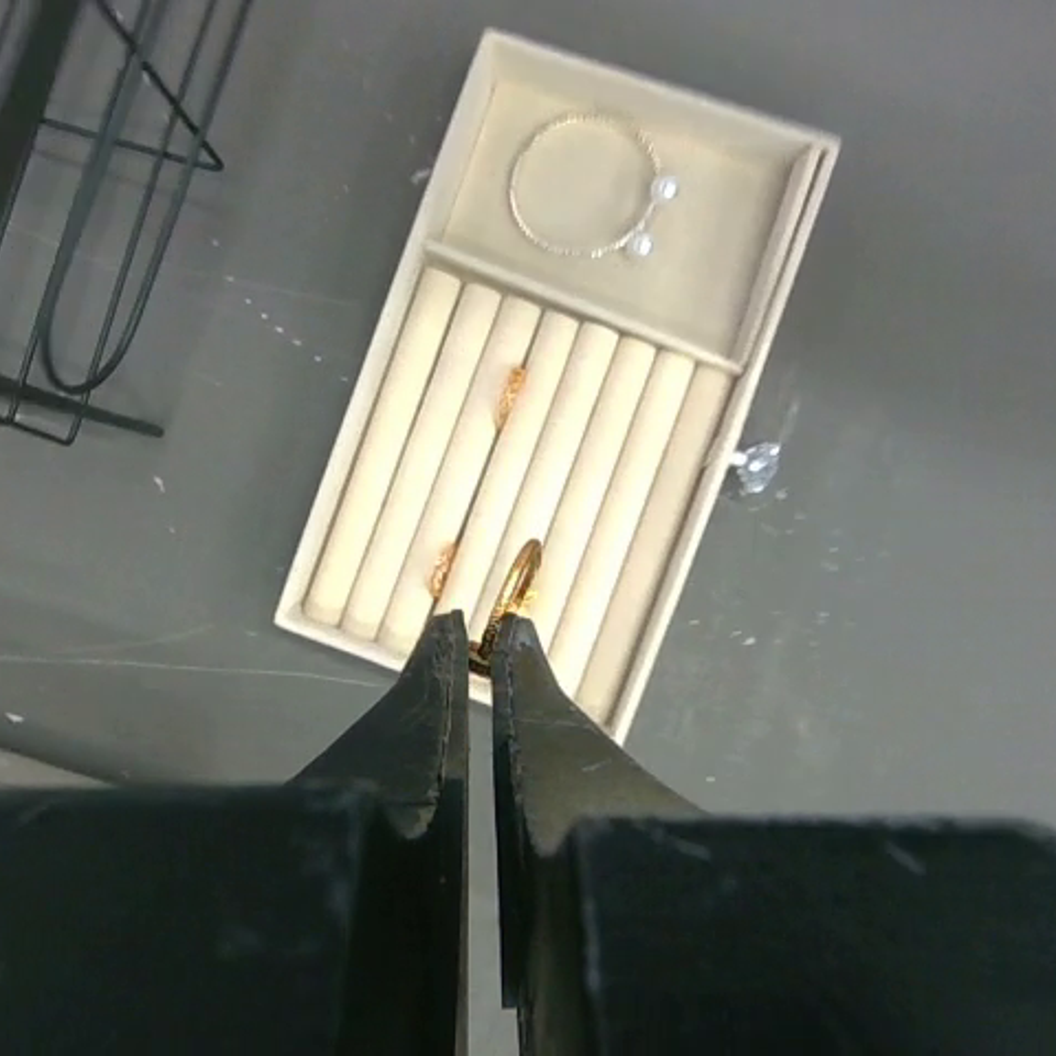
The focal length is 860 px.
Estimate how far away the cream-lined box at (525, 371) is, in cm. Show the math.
Physical size ≈ 13.4 cm
Endpoints: (380, 320), (735, 446)
Size in the image = √((735 - 380)² + (446 - 320)²) = 377 px
Depth = focal length · physical size / size in the image = 860 · 13.4 / 377 = 30.6 cm
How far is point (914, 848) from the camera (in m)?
0.032
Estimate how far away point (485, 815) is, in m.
0.100
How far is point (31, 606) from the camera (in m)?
0.348
